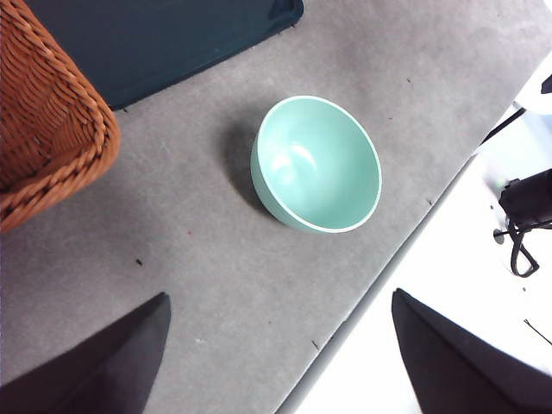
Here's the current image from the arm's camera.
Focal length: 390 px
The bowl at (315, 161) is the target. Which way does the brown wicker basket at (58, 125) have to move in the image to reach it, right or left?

Right.

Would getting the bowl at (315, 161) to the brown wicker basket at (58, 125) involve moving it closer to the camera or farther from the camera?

Closer.

